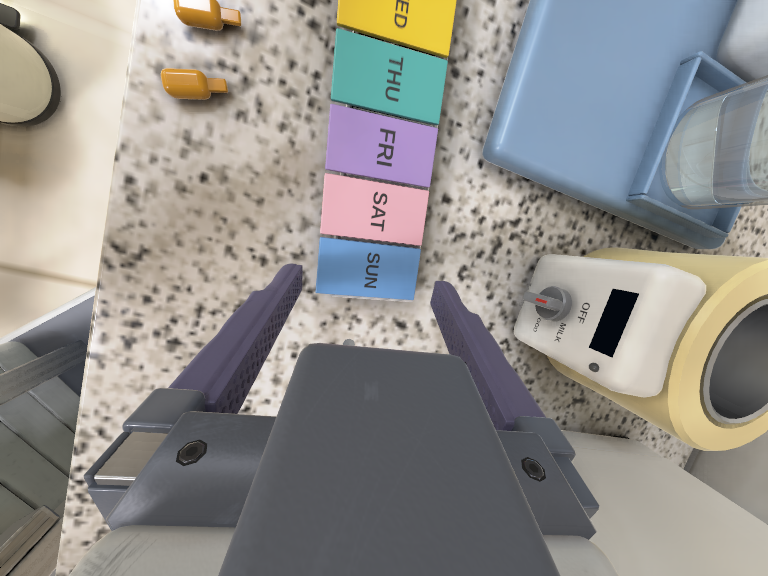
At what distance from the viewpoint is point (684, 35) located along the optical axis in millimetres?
202

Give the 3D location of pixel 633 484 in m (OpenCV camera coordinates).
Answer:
(0.199, 0.157, 0.216)

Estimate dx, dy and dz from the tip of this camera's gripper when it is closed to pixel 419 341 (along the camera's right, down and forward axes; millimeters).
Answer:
(40, 48, 64)

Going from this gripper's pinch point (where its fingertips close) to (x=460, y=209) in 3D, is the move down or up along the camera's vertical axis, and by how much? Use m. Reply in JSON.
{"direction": "up", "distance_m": 0.061}

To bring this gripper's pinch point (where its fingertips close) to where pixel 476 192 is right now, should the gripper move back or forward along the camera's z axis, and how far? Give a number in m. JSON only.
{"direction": "forward", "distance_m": 0.048}

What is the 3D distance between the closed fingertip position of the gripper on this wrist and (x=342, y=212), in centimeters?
4.9

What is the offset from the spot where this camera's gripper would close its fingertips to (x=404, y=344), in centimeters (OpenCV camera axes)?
(2.7, 5.0, 6.1)

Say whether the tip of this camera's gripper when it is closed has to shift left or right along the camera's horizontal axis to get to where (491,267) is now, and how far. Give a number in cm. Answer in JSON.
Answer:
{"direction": "right", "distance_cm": 10.2}

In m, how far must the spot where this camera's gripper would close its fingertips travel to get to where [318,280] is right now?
0.035

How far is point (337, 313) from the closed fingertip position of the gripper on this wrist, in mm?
56

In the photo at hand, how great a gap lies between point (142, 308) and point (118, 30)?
1183 millimetres

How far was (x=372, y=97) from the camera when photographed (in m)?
0.163

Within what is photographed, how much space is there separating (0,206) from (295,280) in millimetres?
1340

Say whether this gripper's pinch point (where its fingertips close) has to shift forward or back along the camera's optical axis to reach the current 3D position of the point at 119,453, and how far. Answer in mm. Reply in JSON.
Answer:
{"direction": "back", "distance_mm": 113}

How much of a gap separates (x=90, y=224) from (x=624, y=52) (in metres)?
1.327

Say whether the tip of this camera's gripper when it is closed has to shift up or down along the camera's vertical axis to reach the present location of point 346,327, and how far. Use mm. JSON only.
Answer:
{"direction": "down", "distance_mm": 34}

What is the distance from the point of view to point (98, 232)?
0.892 meters

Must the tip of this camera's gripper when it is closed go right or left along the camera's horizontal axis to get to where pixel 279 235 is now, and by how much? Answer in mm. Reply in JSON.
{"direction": "left", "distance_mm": 65}

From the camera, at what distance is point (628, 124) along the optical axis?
0.678ft

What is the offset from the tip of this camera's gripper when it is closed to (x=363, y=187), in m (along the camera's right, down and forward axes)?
(-0.004, -0.062, 0.003)
